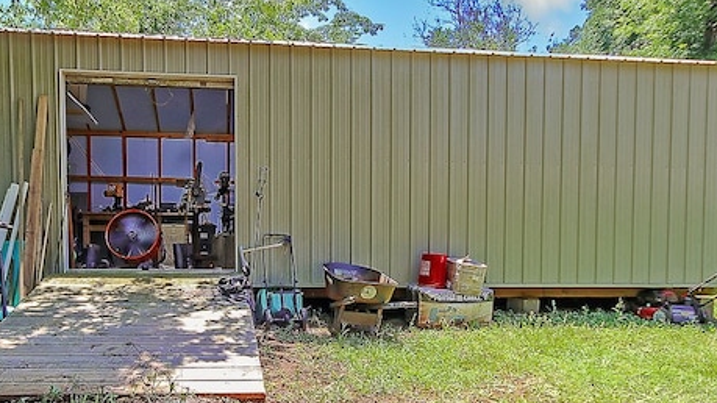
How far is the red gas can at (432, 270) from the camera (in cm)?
553.1
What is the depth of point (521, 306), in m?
5.887
